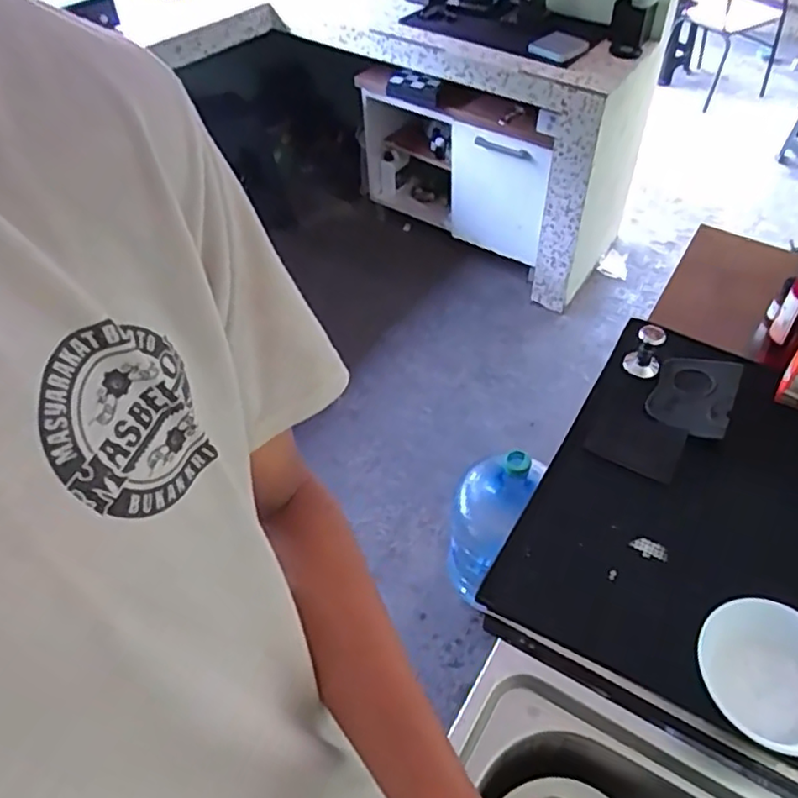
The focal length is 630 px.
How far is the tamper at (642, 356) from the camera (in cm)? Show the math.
Opposite edges: (655, 325), (636, 377)
True span: about 9.0 cm
Span in the image = sqrt((655 - 636)^2 + (377 - 325)^2) = 55 px
Distance = focal length * true span / span in the image = 630 * 9.0 / 55 = 103.1 cm
